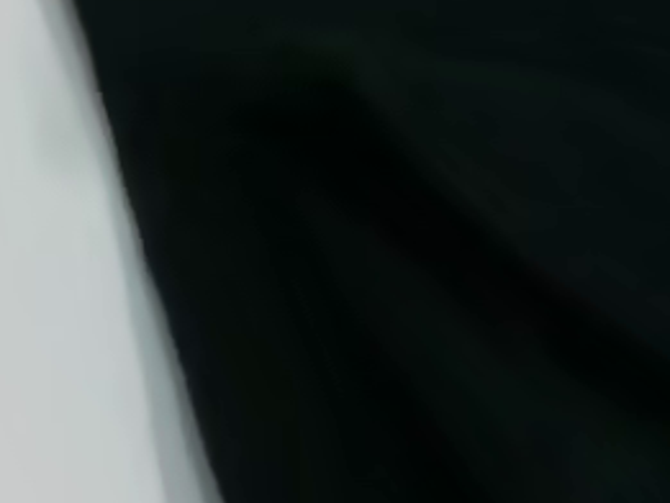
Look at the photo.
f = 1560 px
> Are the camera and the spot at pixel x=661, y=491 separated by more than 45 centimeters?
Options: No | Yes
No
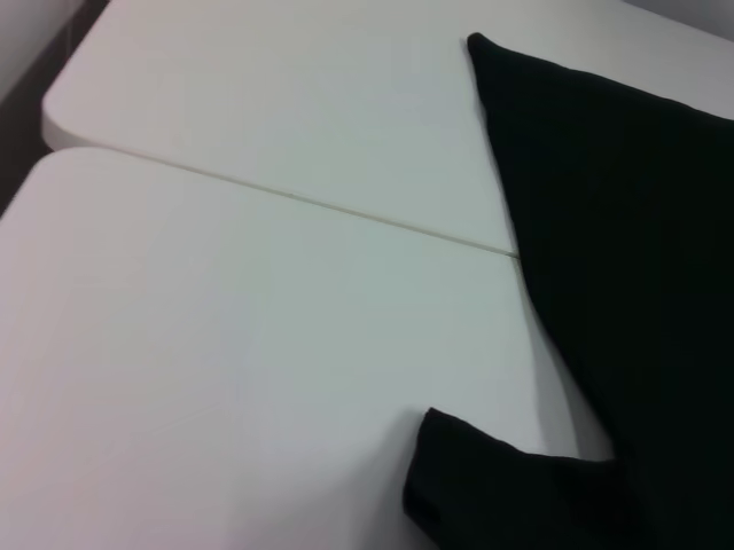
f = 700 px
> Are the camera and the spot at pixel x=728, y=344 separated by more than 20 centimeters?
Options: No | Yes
Yes
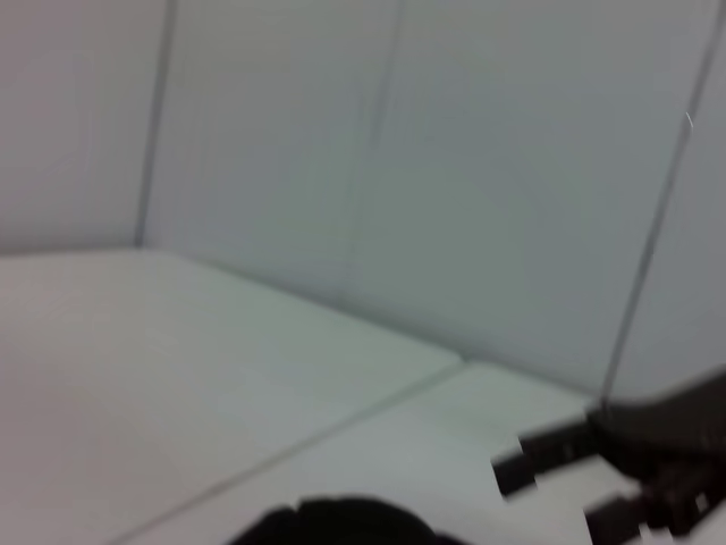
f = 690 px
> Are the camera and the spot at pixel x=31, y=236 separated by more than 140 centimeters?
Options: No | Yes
No
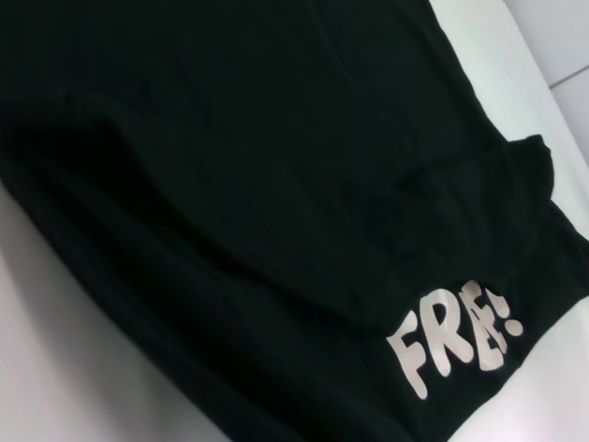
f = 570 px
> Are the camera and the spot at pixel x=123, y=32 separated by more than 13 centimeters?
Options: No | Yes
Yes
